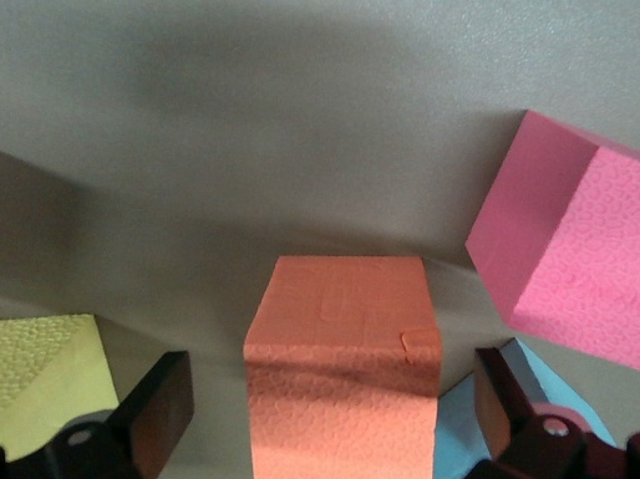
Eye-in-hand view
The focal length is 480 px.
[request] Report the depth value at the orange block. (in inches)
[reply] 5
